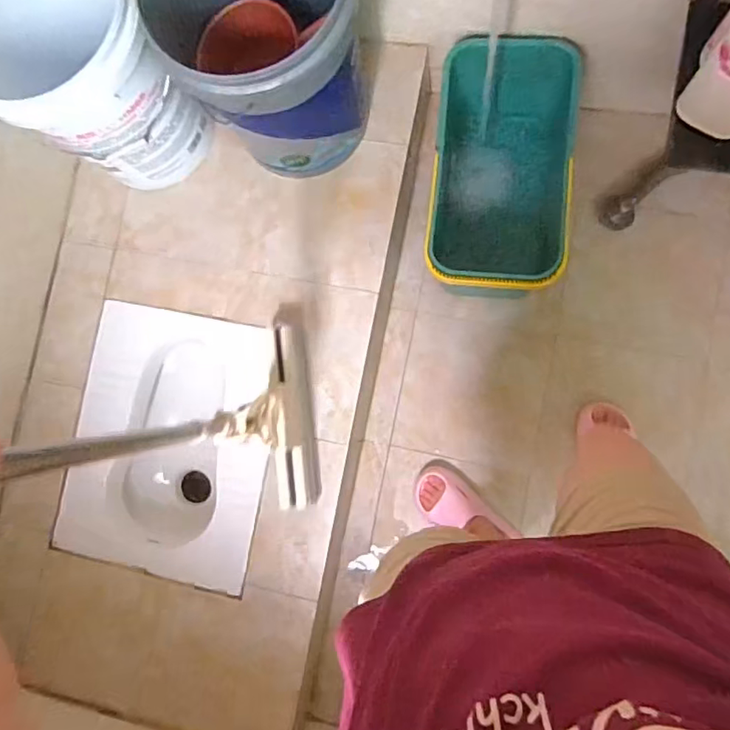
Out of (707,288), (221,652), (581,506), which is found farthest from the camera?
(707,288)

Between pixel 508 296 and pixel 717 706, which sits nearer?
pixel 717 706

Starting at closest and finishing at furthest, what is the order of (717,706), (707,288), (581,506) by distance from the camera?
(717,706)
(581,506)
(707,288)

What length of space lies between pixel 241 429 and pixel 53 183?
2.430ft

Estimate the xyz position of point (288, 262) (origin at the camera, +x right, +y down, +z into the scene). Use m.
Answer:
(-0.152, -0.206, 1.101)

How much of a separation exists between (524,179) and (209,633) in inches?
43.13

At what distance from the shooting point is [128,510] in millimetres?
1137

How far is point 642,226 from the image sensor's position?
3.736 feet

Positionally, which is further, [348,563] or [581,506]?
[348,563]

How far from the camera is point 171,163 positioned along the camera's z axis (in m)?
1.054

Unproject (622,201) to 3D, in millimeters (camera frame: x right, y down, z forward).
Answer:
(521, -333, 1118)

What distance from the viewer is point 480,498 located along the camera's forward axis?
1136 mm

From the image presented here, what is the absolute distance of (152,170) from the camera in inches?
41.01

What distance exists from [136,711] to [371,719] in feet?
2.996

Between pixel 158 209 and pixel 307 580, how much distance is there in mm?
790

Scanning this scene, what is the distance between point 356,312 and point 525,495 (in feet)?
1.665

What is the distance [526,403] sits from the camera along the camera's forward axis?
1150 millimetres

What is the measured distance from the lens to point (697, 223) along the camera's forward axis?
1124 millimetres

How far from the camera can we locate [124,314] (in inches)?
44.17

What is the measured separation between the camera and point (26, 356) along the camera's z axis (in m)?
1.103

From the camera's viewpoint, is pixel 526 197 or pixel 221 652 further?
pixel 526 197

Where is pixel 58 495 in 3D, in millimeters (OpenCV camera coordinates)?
(-604, 256, 1086)

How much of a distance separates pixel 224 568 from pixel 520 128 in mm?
1037
